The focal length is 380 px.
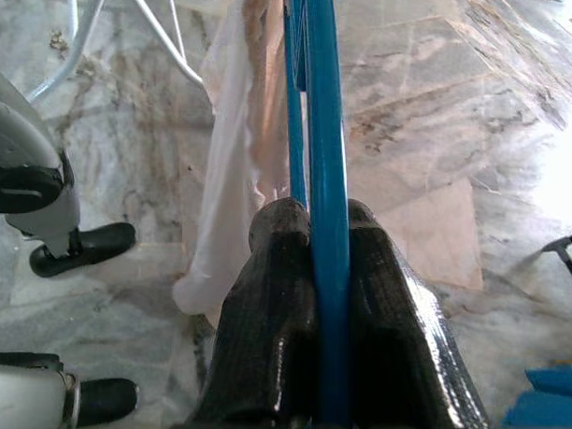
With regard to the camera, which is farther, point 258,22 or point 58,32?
point 58,32

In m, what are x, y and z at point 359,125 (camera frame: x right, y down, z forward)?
(0.215, -0.259, 1.096)

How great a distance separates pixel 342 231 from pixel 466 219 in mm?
1091

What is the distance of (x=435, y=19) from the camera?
141.7 cm

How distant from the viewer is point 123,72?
992 millimetres

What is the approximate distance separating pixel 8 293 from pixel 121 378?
0.884 ft

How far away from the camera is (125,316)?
29.18 inches

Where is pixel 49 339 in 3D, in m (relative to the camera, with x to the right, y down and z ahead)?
(-0.434, 0.230, 0.695)

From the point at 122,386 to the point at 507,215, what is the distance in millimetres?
1055

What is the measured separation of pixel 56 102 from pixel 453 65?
1.25 metres

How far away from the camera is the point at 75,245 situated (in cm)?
70.1

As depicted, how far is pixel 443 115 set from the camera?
3.920 feet

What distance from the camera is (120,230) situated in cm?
78.5

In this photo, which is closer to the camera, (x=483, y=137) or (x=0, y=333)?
(x=0, y=333)

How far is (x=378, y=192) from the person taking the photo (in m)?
1.01

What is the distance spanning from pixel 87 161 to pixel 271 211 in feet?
2.97

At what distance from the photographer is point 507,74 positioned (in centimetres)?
137.0

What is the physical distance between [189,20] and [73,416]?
3.559 feet

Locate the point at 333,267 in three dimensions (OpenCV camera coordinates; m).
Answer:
(0.008, 0.009, 0.063)

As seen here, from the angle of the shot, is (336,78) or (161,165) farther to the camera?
(161,165)

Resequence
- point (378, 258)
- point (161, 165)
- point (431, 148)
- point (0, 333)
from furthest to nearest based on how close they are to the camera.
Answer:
1. point (431, 148)
2. point (161, 165)
3. point (0, 333)
4. point (378, 258)

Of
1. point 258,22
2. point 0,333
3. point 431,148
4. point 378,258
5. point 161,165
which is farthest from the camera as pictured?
point 431,148

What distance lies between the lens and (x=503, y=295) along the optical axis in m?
0.96
